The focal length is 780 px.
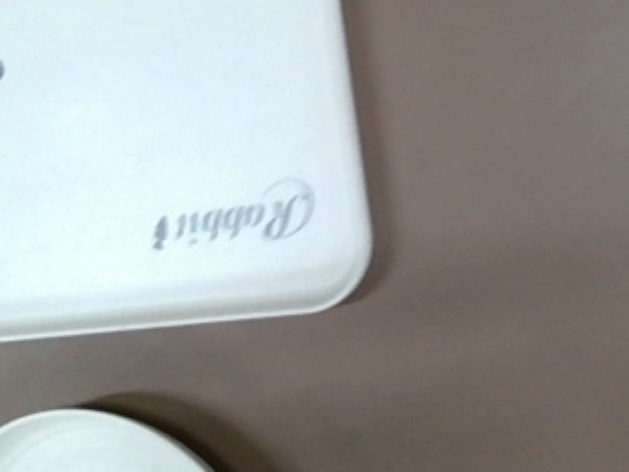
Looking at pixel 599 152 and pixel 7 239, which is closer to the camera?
pixel 599 152

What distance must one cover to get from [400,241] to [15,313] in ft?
0.69

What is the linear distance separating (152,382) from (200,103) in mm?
142

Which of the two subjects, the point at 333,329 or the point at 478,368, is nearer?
the point at 478,368

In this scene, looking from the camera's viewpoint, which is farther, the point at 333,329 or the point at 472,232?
the point at 333,329

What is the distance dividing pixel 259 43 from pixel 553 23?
13.4 cm

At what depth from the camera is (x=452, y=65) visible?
1.103ft

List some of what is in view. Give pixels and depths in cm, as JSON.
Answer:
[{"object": "Rabbit tray", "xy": [81, 83], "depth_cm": 40.2}]

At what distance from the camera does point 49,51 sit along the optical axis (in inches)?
16.05

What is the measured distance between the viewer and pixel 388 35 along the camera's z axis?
346 mm

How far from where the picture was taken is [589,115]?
1.038ft

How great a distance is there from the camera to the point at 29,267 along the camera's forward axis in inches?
16.67

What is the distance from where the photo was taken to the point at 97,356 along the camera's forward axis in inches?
16.48

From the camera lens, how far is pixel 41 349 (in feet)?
1.42

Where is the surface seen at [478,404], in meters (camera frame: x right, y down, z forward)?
(0.074, 0.076, 0.346)

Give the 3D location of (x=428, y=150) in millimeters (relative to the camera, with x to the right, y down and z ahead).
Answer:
(51, -38, 344)

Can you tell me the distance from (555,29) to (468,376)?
0.514ft

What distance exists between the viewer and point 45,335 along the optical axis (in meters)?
0.41
